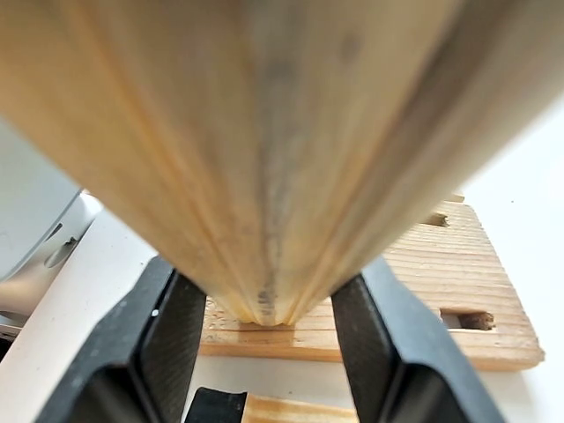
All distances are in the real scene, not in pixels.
Any idea how far point (63, 292) is from point (523, 38)? Answer in a sentence. Answer: A straight line from point (63, 292) to point (523, 38) would be 0.232 m long.
Tell me the distance from the camera to point (523, 38). Tell me briefly. Answer: The camera's distance to point (523, 38) comes out to 0.030 m.
How far does point (397, 302) lie from the point of view of this shot? Tell me briefly. Answer: Point (397, 302) is at a depth of 0.062 m.
How far is point (141, 210) to point (88, 241)? Tell me briefly. Answer: The distance of point (141, 210) from point (88, 241) is about 0.191 m.
Give an estimate of the distance between point (357, 110) and point (290, 278). Tell me briefly. Answer: Going straight from point (357, 110) to point (290, 278) covers 0.043 m.
What's the z-distance of point (88, 241) from the camera? Tell me briefly. Answer: Measured from the camera, point (88, 241) is 0.200 m away.
Who's closer to the camera, point (290, 278) or point (63, 292)? Answer in a sentence. Answer: Looking at point (290, 278) and point (63, 292), what sits nearer the lens is point (290, 278).
For this image, determine the depth of point (141, 210). Tell me briefly. Answer: The range from the camera to point (141, 210) is 0.048 m.
